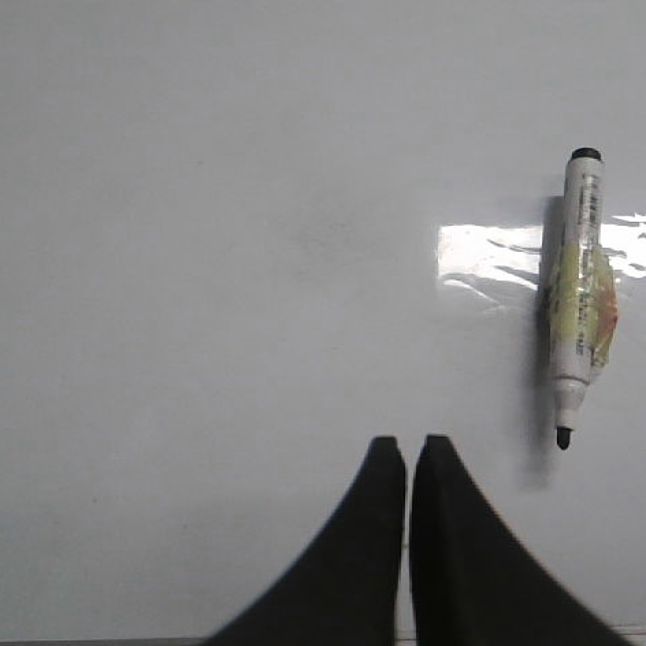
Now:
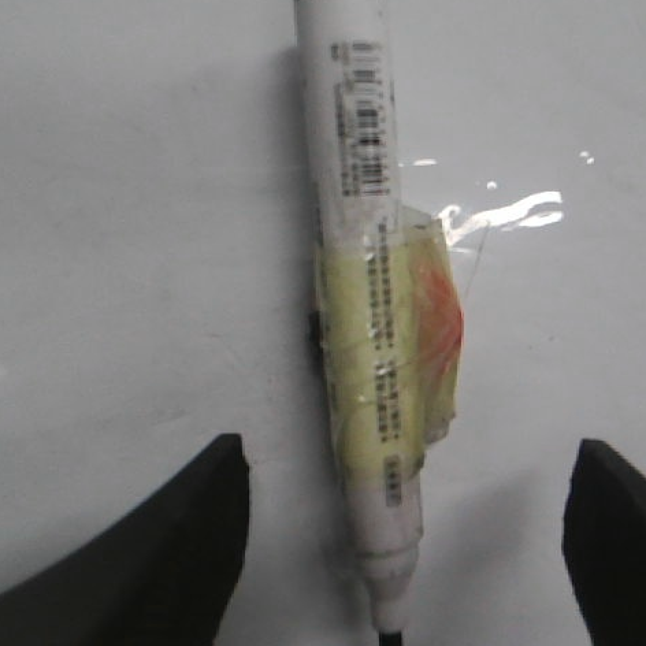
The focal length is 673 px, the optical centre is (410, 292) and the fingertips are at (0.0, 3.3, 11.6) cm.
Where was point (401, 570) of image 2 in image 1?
[578, 390]
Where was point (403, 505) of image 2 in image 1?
[583, 356]
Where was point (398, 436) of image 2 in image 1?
[585, 324]
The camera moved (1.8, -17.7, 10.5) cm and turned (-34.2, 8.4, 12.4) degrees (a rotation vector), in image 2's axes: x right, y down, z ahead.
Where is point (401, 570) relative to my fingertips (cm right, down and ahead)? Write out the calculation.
Match in image 1: (578, 390)
Lens distortion: small
Without the rotation = (578, 390) rotated by (34.2, -8.4, -12.4) degrees = (458, -62)
Shift in y = -62 - 570 = -632 px
Pixels from centre = -62 - 292 = -354 px
Depth = (focal length * move down - pixels from centre * move ahead) / shift = (673 * (-17.7) - (-354) * 10.5) / (-632) = (-11912.1 - (-3717)) / (-632) = -8195.1 / (-632) = 13.0 cm
Right of the camera = (x - centre x) * depth / focal length = (401 - 410) * 13.0 / 673 = -0.2 cm
Down from the camera = (y - centre y) * depth / focal length = (570 - 292) * 13.0 / 673 = 5.4 cm
From the fingertips = (right, down, depth) - fingertips = (-0.2, 5.4, 13.0) - (0.0, 3.3, 11.6) = (-0.2, 2.1, 1.4) cm
Between the fingers? no
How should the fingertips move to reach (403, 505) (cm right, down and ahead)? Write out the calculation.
Match in image 1: (583, 356)
Lens distortion: small
Without the rotation = (583, 356) rotated by (34.2, -8.4, -12.4) degrees = (459, -105)
Shift in y = -105 - 505 = -610 px
Pixels from centre = -105 - 292 = -397 px
Depth = (focal length * move down - pixels from centre * move ahead) / shift = (673 * (-17.7) - (-397) * 10.5) / (-610) = (-11912.1 - (-4168.5)) / (-610) = -7743.6 / (-610) = 12.7 cm
Right of the camera = (x - centre x) * depth / focal length = (403 - 410) * 12.7 / 673 = -0.1 cm
Down from the camera = (y - centre y) * depth / focal length = (505 - 292) * 12.7 / 673 = 4.0 cm
From the fingertips = (right, down, depth) - fingertips = (-0.1, 4.0, 12.7) - (0.0, 3.3, 11.6) = (-0.1, 0.7, 1.1) cm
Between the fingers? maybe
